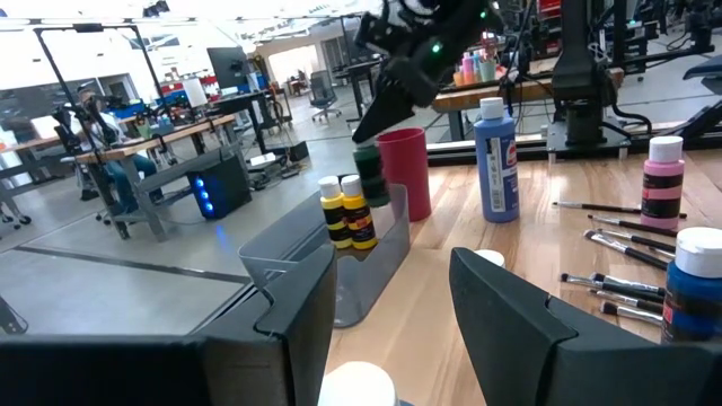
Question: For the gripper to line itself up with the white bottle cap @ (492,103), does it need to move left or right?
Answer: right

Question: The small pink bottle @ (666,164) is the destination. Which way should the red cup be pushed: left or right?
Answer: right

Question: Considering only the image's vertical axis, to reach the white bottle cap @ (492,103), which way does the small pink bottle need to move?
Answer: up

